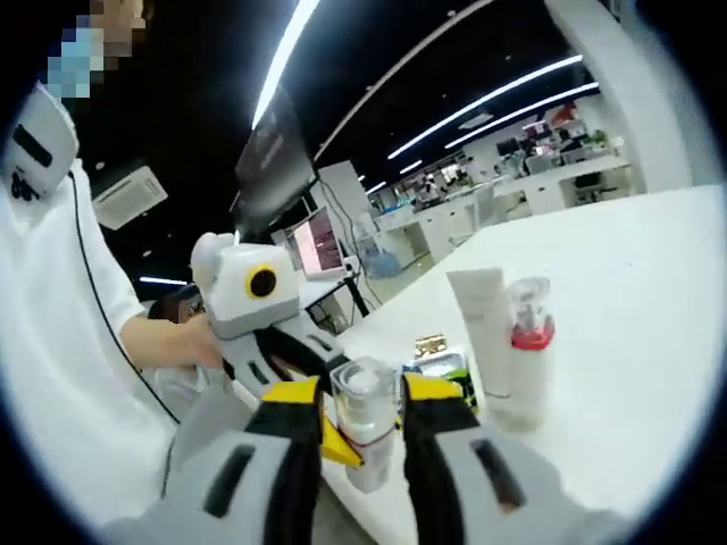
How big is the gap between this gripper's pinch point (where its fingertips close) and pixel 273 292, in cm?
9.9

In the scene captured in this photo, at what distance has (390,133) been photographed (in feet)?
14.63

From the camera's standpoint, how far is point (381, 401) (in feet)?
0.35

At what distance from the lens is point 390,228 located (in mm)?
3817

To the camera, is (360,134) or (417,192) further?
(417,192)

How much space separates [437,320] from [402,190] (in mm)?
5209

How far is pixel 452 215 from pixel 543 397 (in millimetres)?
2688

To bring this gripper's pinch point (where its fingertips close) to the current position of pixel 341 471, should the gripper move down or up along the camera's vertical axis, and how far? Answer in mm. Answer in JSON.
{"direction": "down", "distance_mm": 205}

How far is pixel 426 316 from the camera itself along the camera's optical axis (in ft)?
1.83

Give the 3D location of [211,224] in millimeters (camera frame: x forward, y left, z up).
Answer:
(3928, 2915, 915)

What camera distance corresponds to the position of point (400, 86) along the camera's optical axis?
2779 millimetres

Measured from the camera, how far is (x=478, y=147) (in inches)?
176.38

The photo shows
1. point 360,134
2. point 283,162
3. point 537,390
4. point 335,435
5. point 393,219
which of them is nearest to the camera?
point 335,435

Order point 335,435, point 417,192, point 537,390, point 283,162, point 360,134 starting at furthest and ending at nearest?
1. point 417,192
2. point 360,134
3. point 283,162
4. point 537,390
5. point 335,435

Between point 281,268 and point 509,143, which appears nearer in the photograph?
point 281,268

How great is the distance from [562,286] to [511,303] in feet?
1.10

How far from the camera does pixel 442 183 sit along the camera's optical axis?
16.688 ft

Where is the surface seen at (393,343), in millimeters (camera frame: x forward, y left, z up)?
(509, -71, -161)

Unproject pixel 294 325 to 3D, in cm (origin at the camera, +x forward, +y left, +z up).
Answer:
(19.2, 5.6, -4.6)

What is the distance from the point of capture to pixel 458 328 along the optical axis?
441 millimetres

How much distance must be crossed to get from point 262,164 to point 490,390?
2.952ft

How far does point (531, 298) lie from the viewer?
0.15m

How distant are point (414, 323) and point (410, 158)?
5576 millimetres

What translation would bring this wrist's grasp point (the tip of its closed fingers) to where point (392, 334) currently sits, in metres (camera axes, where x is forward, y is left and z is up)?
(0.424, -0.063, -0.096)

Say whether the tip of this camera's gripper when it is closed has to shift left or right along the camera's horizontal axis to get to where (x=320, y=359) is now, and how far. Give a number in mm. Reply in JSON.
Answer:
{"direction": "left", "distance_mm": 42}

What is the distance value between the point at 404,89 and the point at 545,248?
364.2cm

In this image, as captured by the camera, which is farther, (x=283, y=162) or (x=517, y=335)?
(x=283, y=162)
